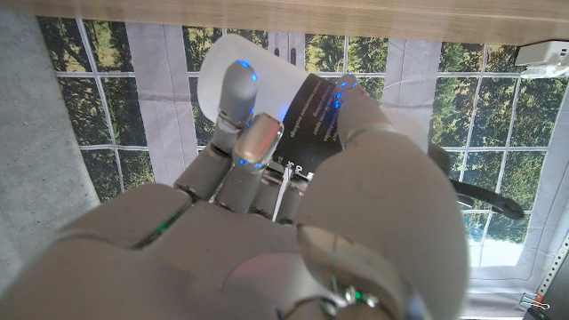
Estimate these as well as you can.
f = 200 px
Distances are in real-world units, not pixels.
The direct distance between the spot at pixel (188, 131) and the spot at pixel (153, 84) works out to 15.0 cm.
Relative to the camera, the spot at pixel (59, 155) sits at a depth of 59.3 cm.
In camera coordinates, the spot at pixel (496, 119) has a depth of 58.9 cm.
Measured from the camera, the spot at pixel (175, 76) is 56.4 cm away.
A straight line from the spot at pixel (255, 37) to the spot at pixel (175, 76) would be 24.8 cm long.
